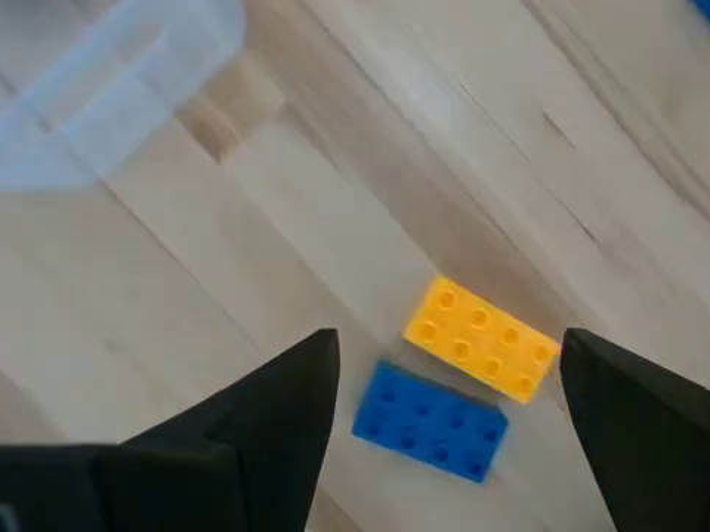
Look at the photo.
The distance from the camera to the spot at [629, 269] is 22.1 cm.
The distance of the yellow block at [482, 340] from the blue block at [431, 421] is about 4.3 cm.
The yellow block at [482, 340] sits 20.6 cm from the camera.
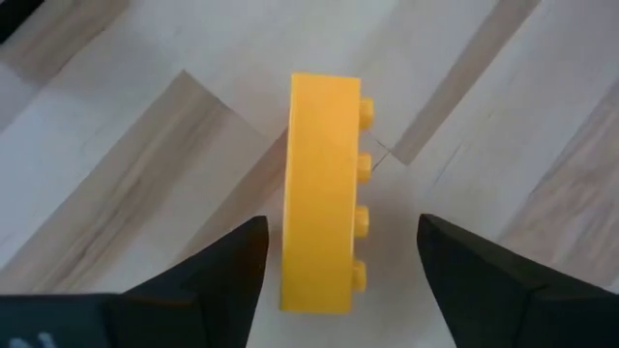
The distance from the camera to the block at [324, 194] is 8.3 cm.
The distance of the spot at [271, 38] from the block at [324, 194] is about 6.3 cm.
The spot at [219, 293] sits 6.6 cm from the camera.
